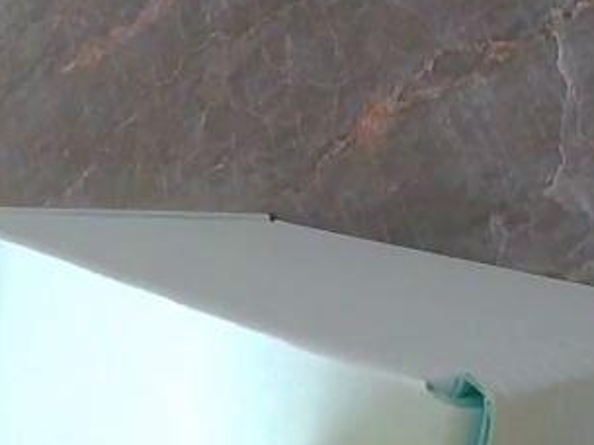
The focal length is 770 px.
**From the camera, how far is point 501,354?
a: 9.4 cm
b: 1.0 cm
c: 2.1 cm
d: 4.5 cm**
a

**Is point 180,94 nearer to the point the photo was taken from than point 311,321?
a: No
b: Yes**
a

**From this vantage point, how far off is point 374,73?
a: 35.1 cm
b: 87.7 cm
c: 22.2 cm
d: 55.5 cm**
c

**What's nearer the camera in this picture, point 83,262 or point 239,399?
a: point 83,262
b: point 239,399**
b

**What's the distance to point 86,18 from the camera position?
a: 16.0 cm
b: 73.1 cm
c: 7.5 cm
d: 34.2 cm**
d

